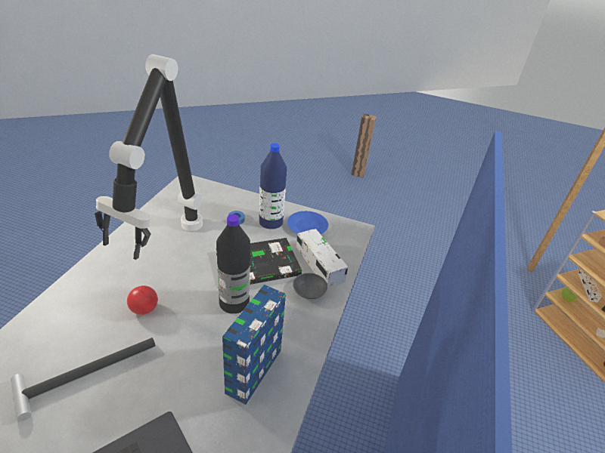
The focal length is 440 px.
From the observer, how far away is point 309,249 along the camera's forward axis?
139.9 cm

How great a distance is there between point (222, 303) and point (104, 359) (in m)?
0.33

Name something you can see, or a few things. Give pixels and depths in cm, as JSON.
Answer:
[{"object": "hammer", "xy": [67, 377], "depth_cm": 102.9}, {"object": "bowl", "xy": [310, 285], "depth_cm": 135.6}, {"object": "box", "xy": [252, 343], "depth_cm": 93.0}, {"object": "bottle", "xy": [272, 189], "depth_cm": 145.9}]

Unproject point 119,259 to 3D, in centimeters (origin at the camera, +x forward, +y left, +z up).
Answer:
(138.2, 57.6, -10.4)

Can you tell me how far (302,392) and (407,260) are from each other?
1.83m

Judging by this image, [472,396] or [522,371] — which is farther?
[522,371]

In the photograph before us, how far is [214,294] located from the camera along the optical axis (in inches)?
51.24

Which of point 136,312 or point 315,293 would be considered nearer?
point 136,312

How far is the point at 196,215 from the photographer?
150.5cm

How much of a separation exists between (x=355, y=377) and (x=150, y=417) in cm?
126.9

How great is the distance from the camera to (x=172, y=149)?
1.31 meters

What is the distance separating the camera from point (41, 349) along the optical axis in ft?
3.63

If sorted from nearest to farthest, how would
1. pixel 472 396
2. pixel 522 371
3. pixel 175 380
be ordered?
pixel 472 396 → pixel 175 380 → pixel 522 371

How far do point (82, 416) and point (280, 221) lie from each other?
0.84 m

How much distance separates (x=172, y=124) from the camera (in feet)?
4.07

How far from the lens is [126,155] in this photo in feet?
3.42

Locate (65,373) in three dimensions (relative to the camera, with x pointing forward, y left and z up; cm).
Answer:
(103.5, 56.0, -34.7)

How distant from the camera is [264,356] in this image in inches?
40.96
